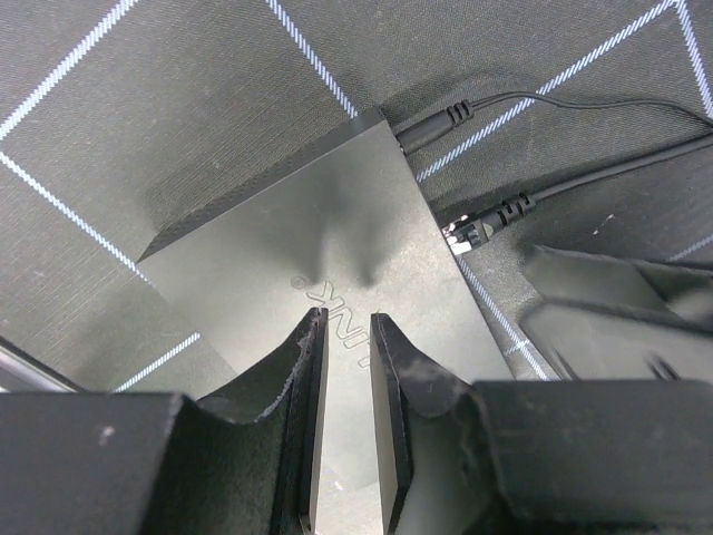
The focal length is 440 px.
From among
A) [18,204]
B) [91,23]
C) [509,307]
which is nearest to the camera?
[91,23]

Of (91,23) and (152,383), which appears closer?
(91,23)

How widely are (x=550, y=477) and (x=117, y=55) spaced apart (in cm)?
16.6

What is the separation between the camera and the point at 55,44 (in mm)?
138

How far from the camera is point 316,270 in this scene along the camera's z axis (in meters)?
0.155

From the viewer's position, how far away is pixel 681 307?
0.514 feet

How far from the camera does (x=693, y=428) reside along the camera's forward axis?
32 millimetres

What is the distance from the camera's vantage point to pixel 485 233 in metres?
0.170

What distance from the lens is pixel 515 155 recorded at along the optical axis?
16.7 centimetres

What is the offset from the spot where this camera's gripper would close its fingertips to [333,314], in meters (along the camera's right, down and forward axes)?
(-0.006, -0.001, 0.017)

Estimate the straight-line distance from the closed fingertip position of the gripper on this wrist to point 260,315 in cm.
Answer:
3.5

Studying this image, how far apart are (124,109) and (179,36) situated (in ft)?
0.105

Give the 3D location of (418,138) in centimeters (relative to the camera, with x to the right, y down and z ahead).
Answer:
(2.2, -4.8, 16.0)

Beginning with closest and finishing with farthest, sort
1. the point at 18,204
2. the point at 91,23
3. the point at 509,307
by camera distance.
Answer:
the point at 91,23
the point at 18,204
the point at 509,307

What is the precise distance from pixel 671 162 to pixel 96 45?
0.701 ft

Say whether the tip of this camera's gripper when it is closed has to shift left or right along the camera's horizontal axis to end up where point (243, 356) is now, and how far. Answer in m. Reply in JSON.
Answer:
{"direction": "left", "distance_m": 0.041}

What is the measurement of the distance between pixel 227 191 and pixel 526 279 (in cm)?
12.4

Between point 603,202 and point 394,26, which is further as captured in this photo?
point 603,202

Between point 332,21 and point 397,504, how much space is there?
0.453 feet

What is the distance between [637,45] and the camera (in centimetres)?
15.0

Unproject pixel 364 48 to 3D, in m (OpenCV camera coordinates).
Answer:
(0.002, -0.074, 0.145)

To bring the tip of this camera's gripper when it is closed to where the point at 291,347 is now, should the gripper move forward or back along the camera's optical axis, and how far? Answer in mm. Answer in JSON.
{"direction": "back", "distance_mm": 39}

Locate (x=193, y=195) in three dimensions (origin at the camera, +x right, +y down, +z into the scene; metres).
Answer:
(-0.062, -0.028, 0.165)

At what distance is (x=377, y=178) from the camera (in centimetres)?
14.1

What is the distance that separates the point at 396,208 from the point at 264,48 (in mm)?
68

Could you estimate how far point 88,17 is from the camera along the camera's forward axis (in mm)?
135

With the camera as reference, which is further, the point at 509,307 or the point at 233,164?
the point at 509,307
